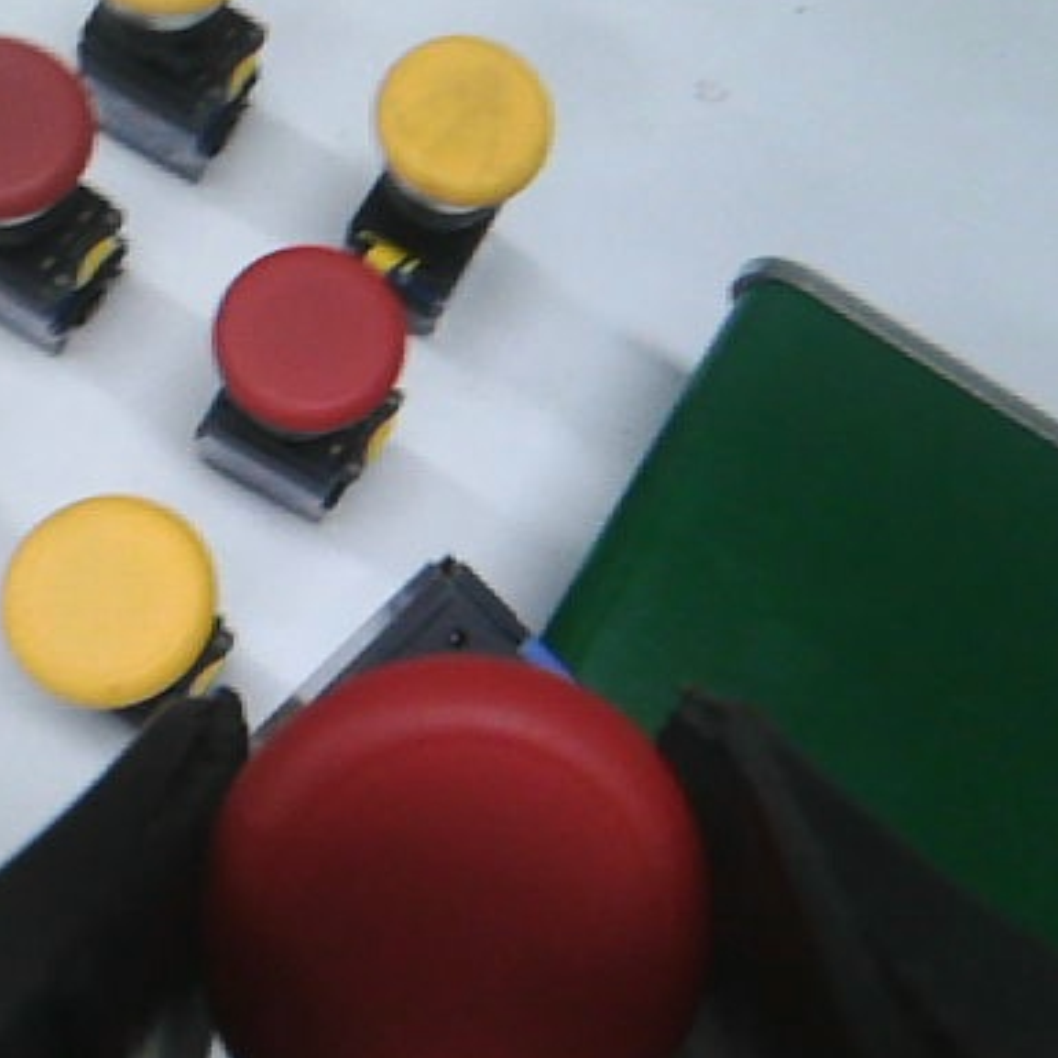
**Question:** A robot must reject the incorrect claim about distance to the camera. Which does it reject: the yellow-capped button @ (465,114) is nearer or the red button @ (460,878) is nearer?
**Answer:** the yellow-capped button is nearer

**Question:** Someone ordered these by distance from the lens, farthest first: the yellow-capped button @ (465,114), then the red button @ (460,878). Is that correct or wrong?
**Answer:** correct

